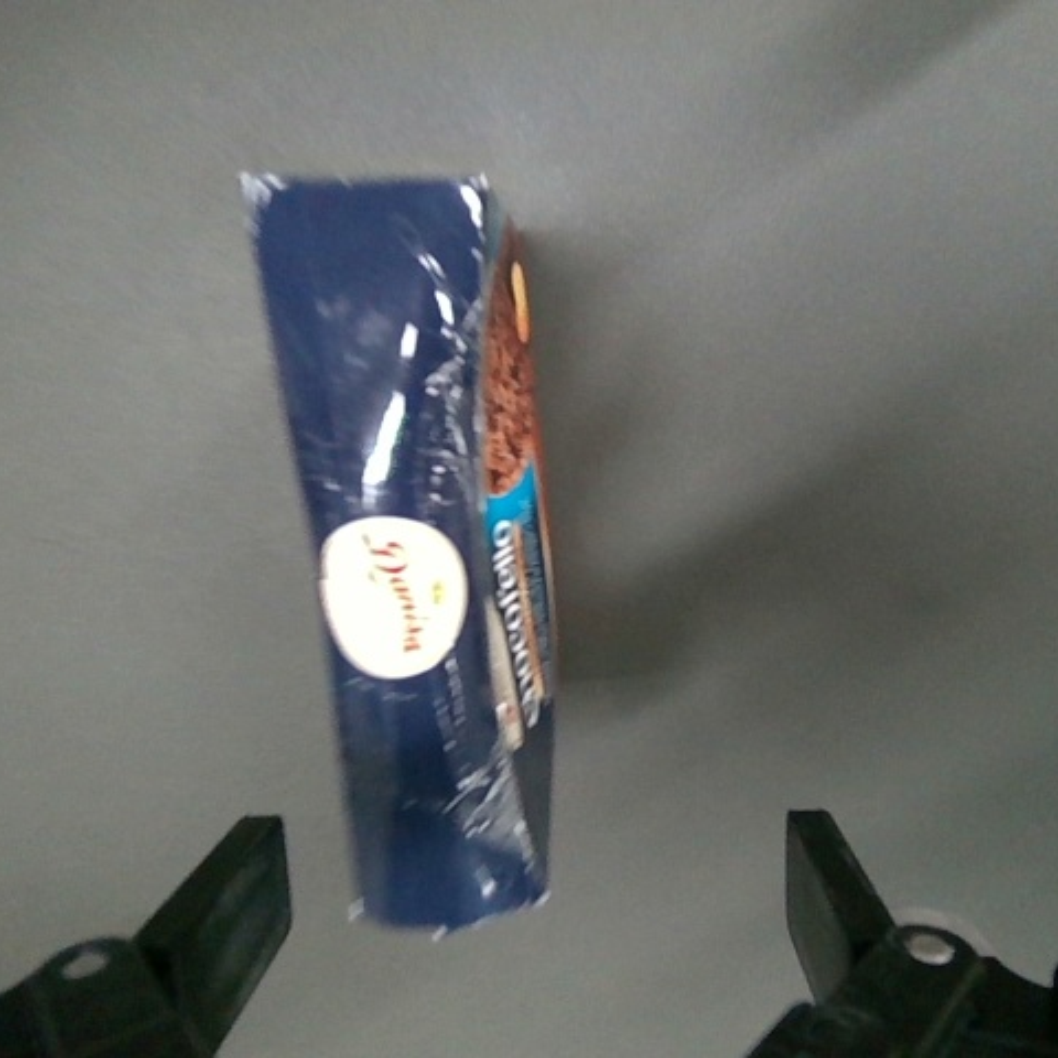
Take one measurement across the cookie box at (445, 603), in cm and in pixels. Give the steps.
Actual size ≈ 12.3 cm
Edges: (377, 183), (496, 914)
Size in the image = √((496 - 377)² + (914 - 183)²) = 741 px
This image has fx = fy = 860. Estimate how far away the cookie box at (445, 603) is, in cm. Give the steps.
Distance from the camera = focal length × actual size / size in the image = 860 × 12.3 / 741 = 14.3 cm
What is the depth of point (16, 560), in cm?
26.0
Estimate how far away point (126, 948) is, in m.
0.108
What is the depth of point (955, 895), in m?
0.297
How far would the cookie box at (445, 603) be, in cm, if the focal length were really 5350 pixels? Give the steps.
Distance from the camera = focal length × actual size / size in the image = 5350 × 12.3 / 741 = 88.8 cm
